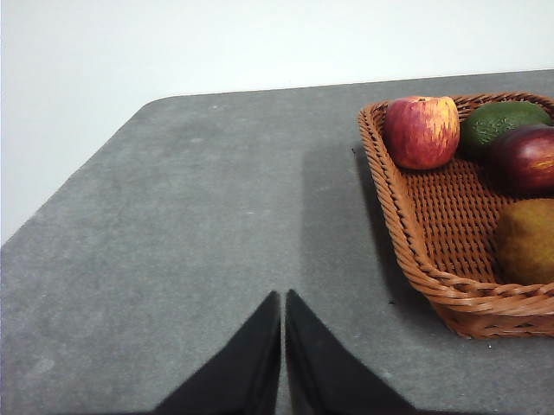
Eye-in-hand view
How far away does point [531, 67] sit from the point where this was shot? 68.4 cm
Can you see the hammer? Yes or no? No
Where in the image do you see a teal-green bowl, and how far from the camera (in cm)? I can't find the teal-green bowl in this picture.
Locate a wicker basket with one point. [407, 234]
